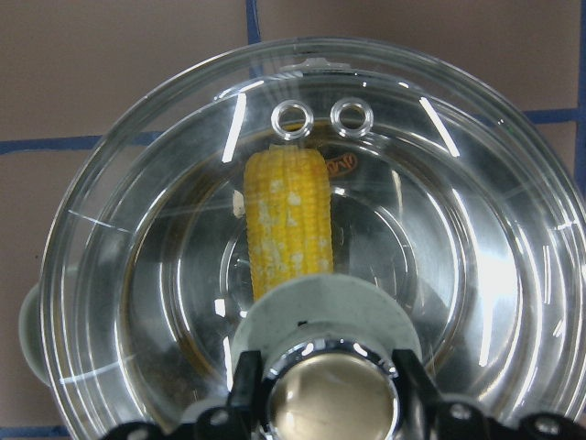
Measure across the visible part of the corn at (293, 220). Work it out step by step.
True size ≈ 4.6 cm
Endpoints: (246, 224), (330, 217)
Size in pixels = √((330 − 246)² + (224 − 217)²) = 84 px
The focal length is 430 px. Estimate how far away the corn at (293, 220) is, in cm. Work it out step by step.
Distance = focal length × true size / size in pixels = 430 × 4.6 / 84 = 23.5 cm
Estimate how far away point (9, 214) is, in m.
0.333
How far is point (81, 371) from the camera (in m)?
0.200
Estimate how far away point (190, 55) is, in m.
0.313
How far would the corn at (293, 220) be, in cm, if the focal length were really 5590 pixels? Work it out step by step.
Distance = focal length × true size / size in pixels = 5590 × 4.6 / 84 = 306.1 cm
